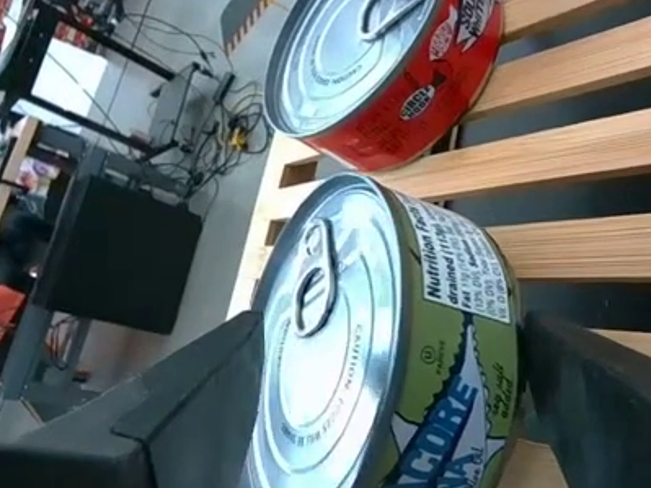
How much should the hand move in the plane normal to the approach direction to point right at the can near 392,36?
It's 3 mm right and 59 mm up in the gripper's frame.
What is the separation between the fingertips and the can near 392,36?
It's 95 mm.
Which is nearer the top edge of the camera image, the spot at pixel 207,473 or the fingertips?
The fingertips are nearer the top of the camera image than the spot at pixel 207,473.
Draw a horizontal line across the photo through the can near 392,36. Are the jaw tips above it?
No.
